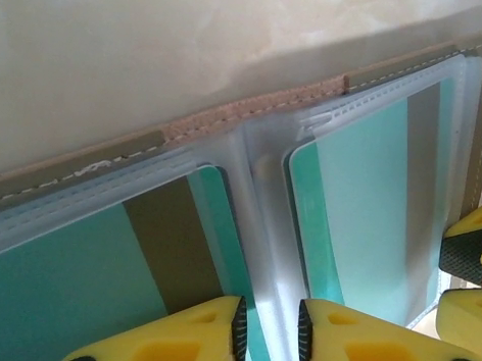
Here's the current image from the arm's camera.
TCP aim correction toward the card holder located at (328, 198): right: 1.3 cm; up: 2.3 cm
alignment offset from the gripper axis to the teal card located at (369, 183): right: 2.5 cm; up: 2.3 cm
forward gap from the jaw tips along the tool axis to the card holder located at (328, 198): 1.5 cm
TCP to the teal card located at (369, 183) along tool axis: 2.3 cm
